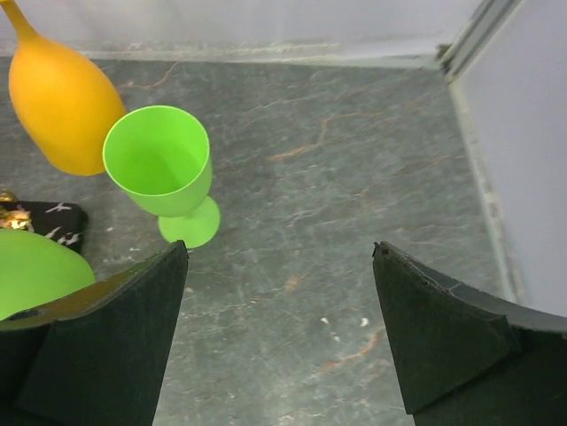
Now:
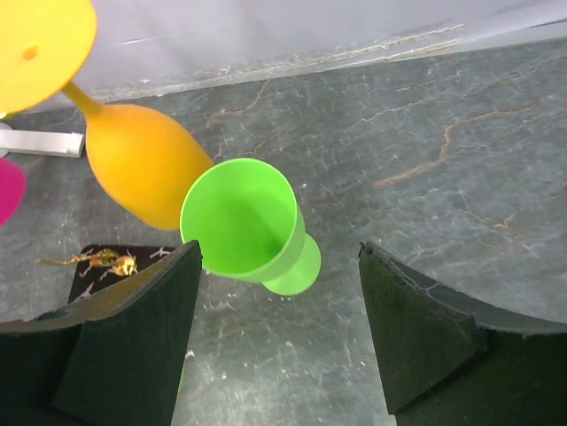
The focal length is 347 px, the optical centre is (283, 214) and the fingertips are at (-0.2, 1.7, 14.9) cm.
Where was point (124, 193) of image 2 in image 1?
[45, 124]
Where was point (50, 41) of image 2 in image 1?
out of view
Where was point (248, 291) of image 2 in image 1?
[151, 246]
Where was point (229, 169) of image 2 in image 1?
[152, 113]
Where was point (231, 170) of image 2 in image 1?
[152, 117]
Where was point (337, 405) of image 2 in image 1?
[230, 337]
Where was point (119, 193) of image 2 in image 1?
[39, 123]
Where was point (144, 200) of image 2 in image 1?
[65, 134]
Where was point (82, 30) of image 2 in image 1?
out of view
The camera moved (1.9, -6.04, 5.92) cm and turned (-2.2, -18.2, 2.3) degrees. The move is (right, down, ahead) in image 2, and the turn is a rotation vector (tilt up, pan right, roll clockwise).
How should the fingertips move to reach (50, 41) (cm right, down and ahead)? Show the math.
In image 1: out of view, so can't triangulate
Depth ≈ 15.8 cm
Right of the camera ≈ -10.7 cm
Down from the camera ≈ -8.0 cm
Offset = (right, down, depth) − fingertips = (-10.7, -8.0, 15.8) − (-0.2, 1.7, 14.9) = (-10.5, -9.7, 0.9) cm
If I closed now, would that point be between the fingertips? no
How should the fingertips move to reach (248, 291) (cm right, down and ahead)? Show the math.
In image 1: (151, 246)
Lens distortion: small
Without the rotation = (151, 246) rotated by (2.2, 18.2, -2.3) degrees = (268, 234)
Disparity in y = 234 − 291 = -57 px
Pixels from centre = 234 − 214 = 20 px
Depth = (focal length × move down − pixels from centre × move ahead) ÷ disparity = (347 × (-6.04) − 20 × 5.92) ÷ (-57) = (-2095.88 − 118.4) ÷ (-57) = -2214.28 ÷ (-57) = 38.8 cm
Right of the camera = (x − centre x) × depth ÷ focal length = (248 − 283) × 38.8 ÷ 347 = -3.9 cm
Down from the camera = (y − centre y) × depth ÷ focal length = (291 − 214) × 38.8 ÷ 347 = 8.6 cm
Offset = (right, down, depth) − fingertips = (-3.9, 8.6, 38.8) − (-0.2, 1.7, 14.9) = (-3.7, 6.9, 23.9) cm
If I closed now, would that point be between the fingertips? no
